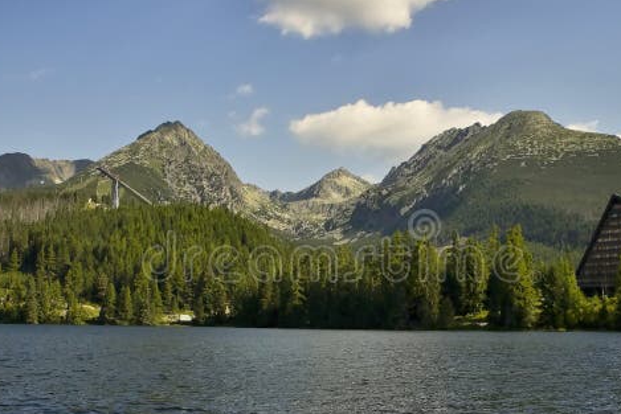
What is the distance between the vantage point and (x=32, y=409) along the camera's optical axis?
162 feet

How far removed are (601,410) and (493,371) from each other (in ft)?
90.7

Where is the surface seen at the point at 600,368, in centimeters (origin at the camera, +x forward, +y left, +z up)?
(7684, -3223, -1801)

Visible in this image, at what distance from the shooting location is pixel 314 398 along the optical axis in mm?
54647

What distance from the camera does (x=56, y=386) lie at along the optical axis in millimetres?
62525

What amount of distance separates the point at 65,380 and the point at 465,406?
127ft

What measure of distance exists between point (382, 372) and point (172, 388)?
966 inches

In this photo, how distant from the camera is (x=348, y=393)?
58032 millimetres

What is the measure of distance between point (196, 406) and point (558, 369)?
142 feet

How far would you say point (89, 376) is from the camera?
236ft

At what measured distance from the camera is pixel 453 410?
48.9 meters

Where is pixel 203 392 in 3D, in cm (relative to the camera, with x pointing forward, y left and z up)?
(5888, 889, -1550)

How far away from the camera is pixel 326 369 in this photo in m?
78.4

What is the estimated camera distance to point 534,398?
54042 millimetres

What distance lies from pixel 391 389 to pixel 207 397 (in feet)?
53.0

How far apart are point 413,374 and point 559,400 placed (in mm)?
21741

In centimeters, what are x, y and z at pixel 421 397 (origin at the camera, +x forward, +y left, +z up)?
(5585, -891, -1531)

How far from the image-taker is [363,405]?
169 feet
